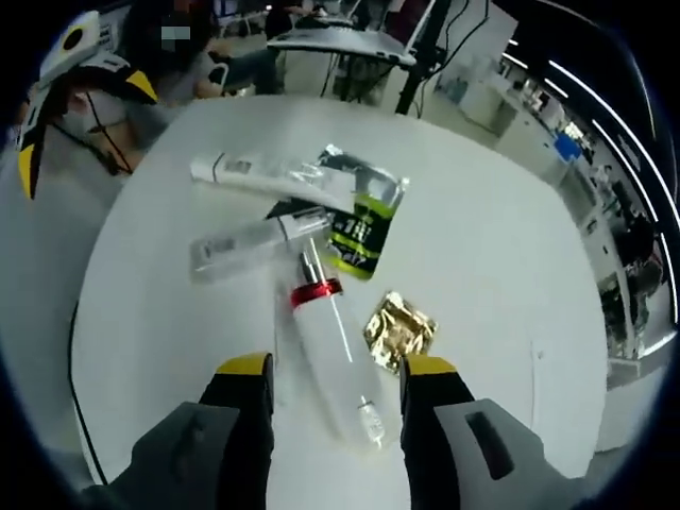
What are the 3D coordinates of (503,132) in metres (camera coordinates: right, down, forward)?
(1.942, -1.443, 1.789)

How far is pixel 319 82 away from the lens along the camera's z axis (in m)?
1.361

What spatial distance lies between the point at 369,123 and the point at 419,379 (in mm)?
390

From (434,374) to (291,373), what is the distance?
4.50 inches

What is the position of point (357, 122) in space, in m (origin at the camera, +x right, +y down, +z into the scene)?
(0.036, -0.230, 0.339)

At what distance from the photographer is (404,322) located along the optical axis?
189 mm

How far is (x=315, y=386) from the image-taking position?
154 millimetres

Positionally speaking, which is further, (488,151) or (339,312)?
(488,151)

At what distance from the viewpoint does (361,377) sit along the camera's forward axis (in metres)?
0.128

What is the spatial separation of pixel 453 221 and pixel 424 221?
1.94 inches

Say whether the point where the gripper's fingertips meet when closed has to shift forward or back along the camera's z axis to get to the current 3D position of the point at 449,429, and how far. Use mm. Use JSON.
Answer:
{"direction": "back", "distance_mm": 82}

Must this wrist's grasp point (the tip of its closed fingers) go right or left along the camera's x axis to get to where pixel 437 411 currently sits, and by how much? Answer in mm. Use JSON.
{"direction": "right", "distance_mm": 22}

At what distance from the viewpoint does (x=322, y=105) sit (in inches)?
13.84

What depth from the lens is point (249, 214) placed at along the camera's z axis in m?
0.214

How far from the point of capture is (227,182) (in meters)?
0.211

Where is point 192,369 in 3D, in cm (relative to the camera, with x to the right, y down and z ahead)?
(-11.7, 9.2, 13.8)

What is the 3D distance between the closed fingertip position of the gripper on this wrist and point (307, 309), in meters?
0.040

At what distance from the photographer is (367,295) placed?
0.198m

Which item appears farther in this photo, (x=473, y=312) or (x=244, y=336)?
(x=473, y=312)

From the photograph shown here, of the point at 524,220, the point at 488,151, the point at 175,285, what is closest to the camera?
the point at 175,285

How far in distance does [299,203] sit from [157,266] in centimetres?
16.2

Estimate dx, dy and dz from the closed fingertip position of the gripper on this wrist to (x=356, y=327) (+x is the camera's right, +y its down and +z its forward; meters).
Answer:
(0.002, -0.006, 0.020)

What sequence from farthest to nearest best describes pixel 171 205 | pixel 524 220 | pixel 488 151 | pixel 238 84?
pixel 238 84
pixel 488 151
pixel 524 220
pixel 171 205

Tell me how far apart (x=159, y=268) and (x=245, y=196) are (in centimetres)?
11.9

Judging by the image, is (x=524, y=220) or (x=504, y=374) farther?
(x=524, y=220)

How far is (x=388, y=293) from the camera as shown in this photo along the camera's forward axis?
20.2 cm

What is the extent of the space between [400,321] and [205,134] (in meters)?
0.363
